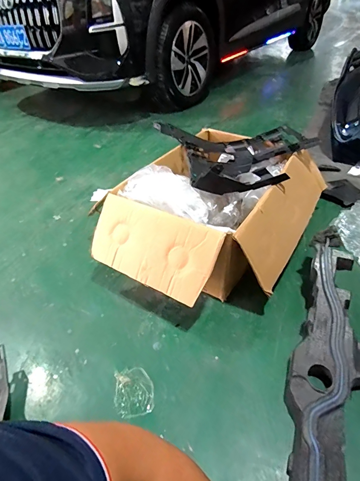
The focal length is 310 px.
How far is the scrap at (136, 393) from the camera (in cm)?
81.6
